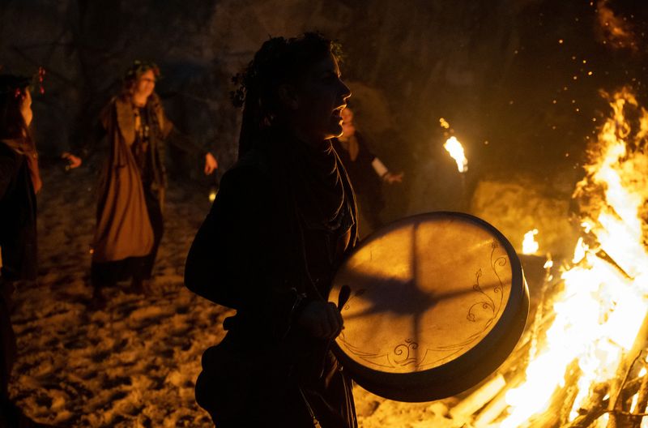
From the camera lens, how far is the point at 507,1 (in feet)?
20.9

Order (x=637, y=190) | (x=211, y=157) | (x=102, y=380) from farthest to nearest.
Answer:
(x=211, y=157) → (x=102, y=380) → (x=637, y=190)

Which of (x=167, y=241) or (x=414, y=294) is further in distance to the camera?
(x=167, y=241)

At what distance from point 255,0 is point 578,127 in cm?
473

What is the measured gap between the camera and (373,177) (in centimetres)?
689

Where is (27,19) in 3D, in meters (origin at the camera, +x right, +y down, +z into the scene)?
(-5.09, -3.34, 10.70)

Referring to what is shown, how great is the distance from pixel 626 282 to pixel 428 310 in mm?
1941

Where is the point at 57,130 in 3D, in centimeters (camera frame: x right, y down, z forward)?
(-465, -145, 1088)

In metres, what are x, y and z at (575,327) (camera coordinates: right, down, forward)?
(1.56, 0.70, 3.85)

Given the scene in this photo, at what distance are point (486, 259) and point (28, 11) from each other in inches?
427

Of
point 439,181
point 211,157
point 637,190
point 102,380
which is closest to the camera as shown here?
point 637,190

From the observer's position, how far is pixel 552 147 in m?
6.07

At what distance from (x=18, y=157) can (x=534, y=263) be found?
12.3ft

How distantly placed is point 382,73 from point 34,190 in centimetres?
477

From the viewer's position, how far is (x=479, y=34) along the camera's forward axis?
664cm

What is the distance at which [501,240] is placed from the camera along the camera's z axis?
216 centimetres

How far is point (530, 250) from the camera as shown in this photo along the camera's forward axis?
548 cm

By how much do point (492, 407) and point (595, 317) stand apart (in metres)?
0.85

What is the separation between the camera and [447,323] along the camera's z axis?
6.89 feet

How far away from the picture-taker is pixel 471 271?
7.18ft

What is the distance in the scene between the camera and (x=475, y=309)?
207 cm

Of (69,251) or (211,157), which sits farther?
(69,251)
